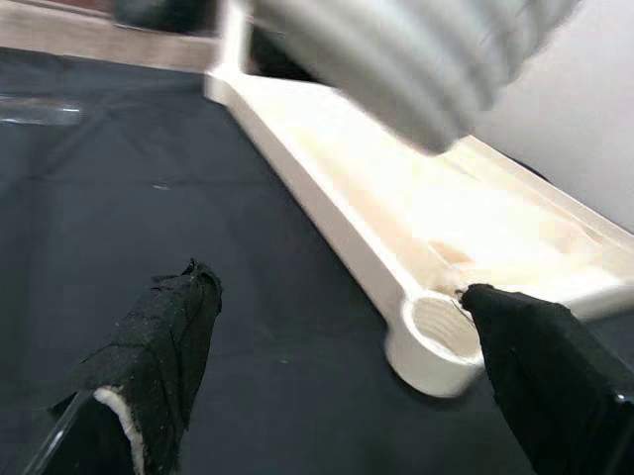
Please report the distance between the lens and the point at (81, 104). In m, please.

~0.456 m.

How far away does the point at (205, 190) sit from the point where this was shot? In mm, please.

~369 mm.

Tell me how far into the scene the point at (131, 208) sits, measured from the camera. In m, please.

~0.320 m.

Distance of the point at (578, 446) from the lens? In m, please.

~0.063 m.

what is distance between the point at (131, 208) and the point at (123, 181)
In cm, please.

~4.3 cm.

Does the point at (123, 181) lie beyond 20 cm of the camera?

Yes.

